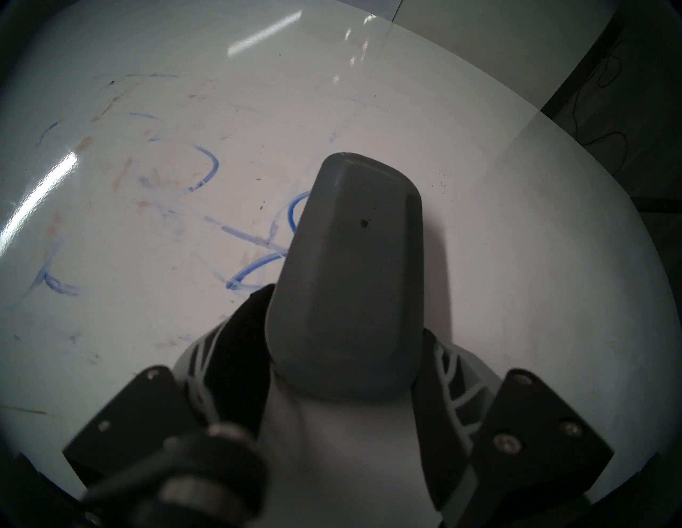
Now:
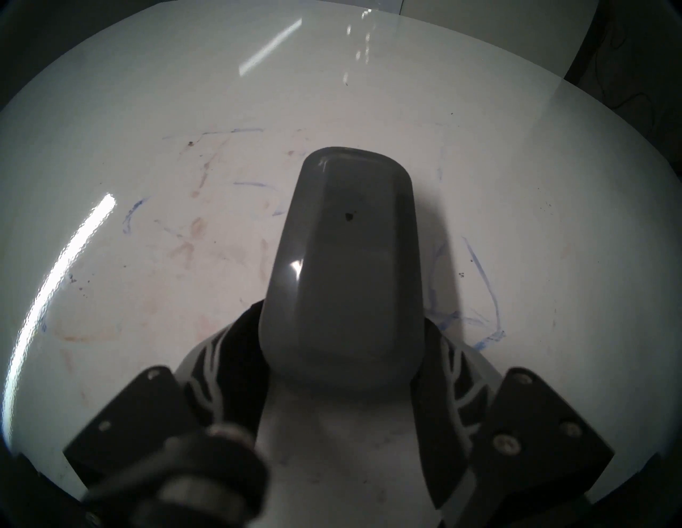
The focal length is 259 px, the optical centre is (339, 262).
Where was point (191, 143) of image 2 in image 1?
[113, 82]
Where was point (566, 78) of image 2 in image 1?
[543, 110]
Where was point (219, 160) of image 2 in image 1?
[127, 96]
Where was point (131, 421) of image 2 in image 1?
on the gripper
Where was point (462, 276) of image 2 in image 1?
hidden
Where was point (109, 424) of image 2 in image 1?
on the gripper
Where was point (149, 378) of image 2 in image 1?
on the gripper
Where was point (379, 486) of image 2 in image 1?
on the gripper
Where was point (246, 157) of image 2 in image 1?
[151, 96]
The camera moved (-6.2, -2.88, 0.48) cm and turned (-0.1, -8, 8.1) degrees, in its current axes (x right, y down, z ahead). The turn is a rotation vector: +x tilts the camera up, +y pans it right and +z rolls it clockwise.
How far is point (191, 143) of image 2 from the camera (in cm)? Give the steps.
Match in image 1: (113, 82)
Lens distortion: too large to triangulate
Depth ≈ 16.4 cm
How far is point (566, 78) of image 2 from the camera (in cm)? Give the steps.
Match in image 1: (543, 110)
Lens distortion: too large to triangulate
Depth ≈ 129.7 cm
